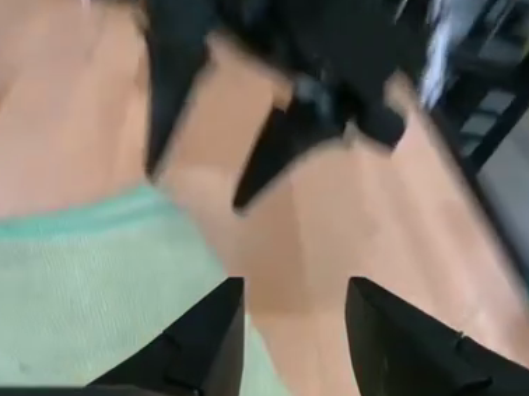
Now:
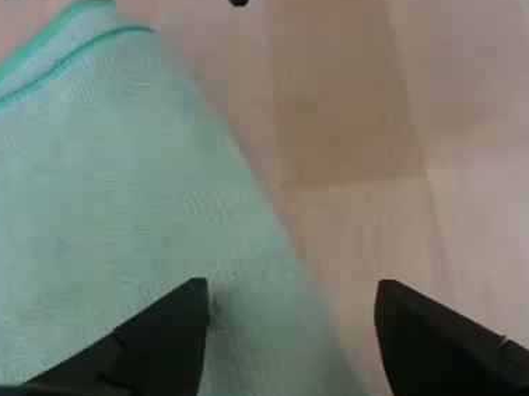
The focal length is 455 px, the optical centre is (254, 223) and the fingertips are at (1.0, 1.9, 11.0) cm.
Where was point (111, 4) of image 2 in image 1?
[165, 194]
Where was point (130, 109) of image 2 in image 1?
[175, 249]
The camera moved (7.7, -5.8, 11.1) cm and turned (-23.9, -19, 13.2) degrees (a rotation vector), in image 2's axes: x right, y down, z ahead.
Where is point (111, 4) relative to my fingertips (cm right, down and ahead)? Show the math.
In image 1: (165, 194)
Lens distortion: small
Corrected for the turn = (165, 194) rotated by (23.9, 19, -13.2) degrees = (288, -6)
Shift in x = 288 − 111 = 177 px
Pixels from centre = 288 − 254 = 34 px
Depth = (focal length × move right − pixels from centre × move ahead) / shift = (455 × 7.7 − 34 × 11.1) / 177 = (3503.5 − 377.4) / 177 = 3126.1 / 177 = 17.7 cm
Right of the camera = (x − centre x) × depth / focal length = (111 − 254) × 17.7 / 455 = -5.6 cm
Down from the camera = (y − centre y) × depth / focal length = (4 − 223) × 17.7 / 455 = -8.5 cm
Offset = (right, down, depth) − fingertips = (-5.6, -8.5, 17.7) − (1.0, 1.9, 11.0) = (-6.6, -10.4, 6.7) cm
Would closing now pinch that exact spot? no
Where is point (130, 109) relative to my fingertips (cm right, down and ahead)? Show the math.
In image 1: (175, 249)
Lens distortion: small
Corrected for the turn = (175, 249) rotated by (23.9, 19, -13.2) degrees = (313, 52)
Shift in x = 313 − 130 = 183 px
Pixels from centre = 313 − 254 = 59 px
Depth = (focal length × move right − pixels from centre × move ahead) / shift = (455 × 7.7 − 59 × 11.1) / 183 = (3503.5 − 654.9) / 183 = 2848.6 / 183 = 15.6 cm
Right of the camera = (x − centre x) × depth / focal length = (130 − 254) × 15.6 / 455 = -4.3 cm
Down from the camera = (y − centre y) × depth / focal length = (109 − 223) × 15.6 / 455 = -3.9 cm
Offset = (right, down, depth) − fingertips = (-4.3, -3.9, 15.6) − (1.0, 1.9, 11.0) = (-5.3, -5.8, 4.6) cm
Would closing now pinch that exact spot? no
